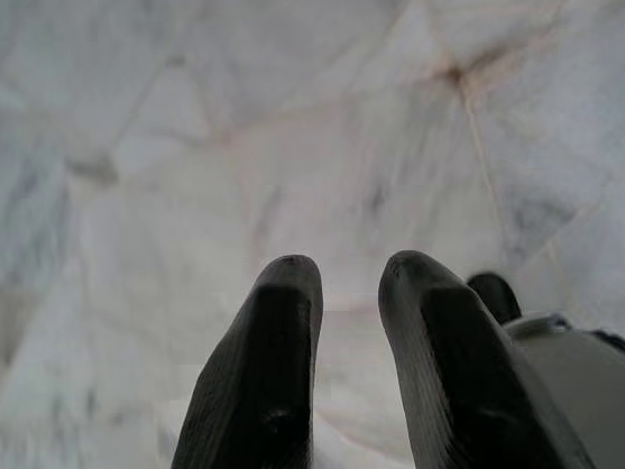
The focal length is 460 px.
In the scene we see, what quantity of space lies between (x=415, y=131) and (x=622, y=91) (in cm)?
28.1

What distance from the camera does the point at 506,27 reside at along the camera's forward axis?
0.663m

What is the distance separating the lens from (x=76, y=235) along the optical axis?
0.855m

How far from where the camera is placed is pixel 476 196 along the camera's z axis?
2.144ft

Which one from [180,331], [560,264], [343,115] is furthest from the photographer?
[180,331]

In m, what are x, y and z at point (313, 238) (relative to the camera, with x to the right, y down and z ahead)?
(0.002, 0.006, 0.718)

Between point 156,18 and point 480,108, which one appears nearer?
point 480,108

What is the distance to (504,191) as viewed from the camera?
64.5 cm

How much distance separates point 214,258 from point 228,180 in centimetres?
13.6

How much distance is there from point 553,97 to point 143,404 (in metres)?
0.836

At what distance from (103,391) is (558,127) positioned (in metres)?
0.873

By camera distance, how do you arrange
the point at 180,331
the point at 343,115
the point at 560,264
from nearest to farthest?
the point at 560,264
the point at 343,115
the point at 180,331

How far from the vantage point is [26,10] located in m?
0.901

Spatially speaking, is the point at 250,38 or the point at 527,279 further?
the point at 250,38

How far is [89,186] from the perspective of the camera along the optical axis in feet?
2.796

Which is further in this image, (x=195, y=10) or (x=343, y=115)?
(x=195, y=10)

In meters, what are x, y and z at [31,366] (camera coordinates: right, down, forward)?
(-0.535, 0.252, 0.869)

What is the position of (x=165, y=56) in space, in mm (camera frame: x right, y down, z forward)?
(-267, -323, 832)

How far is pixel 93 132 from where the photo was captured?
0.855m

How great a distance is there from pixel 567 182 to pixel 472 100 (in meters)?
0.176

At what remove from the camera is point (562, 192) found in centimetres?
62.6

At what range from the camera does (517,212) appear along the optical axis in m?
0.638

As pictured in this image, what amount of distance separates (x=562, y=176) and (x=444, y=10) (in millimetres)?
303
